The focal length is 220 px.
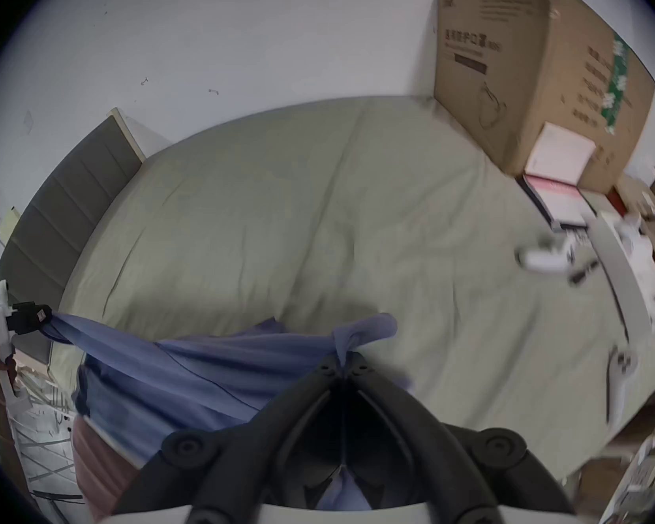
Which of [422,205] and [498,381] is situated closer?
[498,381]

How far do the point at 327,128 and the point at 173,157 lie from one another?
670 millimetres

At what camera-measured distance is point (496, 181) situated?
0.371 metres

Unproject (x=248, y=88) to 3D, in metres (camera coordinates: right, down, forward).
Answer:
(-0.341, -0.721, 0.719)

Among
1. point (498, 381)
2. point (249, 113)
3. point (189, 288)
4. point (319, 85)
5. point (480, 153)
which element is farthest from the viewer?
point (249, 113)

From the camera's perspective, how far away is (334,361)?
9.7cm

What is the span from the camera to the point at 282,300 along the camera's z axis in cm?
29.9

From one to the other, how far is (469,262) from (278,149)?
0.519 meters

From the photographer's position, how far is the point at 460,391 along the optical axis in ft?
0.646

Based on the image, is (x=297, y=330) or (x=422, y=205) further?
(x=422, y=205)

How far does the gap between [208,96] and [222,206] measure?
0.736 metres

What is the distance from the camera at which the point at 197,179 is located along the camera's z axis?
0.546 meters

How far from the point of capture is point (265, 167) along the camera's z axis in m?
0.500

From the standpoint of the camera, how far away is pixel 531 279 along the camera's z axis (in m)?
0.247

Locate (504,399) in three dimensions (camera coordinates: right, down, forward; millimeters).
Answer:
(205, 163, 175)

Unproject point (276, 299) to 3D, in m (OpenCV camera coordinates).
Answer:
(-0.070, 0.051, 0.301)

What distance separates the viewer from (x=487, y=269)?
10.69 inches

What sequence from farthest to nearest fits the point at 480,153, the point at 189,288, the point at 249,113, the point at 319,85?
the point at 249,113 → the point at 319,85 → the point at 480,153 → the point at 189,288

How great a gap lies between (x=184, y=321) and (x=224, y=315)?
0.081 m

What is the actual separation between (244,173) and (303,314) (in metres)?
0.396

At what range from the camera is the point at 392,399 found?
6.6 cm

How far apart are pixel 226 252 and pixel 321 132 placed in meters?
0.429

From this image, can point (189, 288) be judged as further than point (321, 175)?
No
